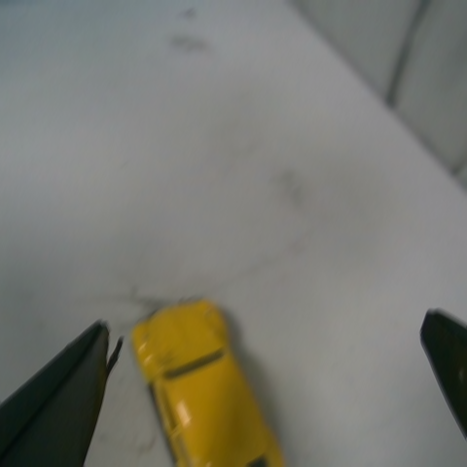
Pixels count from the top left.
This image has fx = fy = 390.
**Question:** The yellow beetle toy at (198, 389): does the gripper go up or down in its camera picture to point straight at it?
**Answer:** Down.

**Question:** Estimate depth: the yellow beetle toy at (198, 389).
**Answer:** About 165 millimetres.

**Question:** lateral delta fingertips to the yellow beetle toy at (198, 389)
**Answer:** Left 17 millimetres.

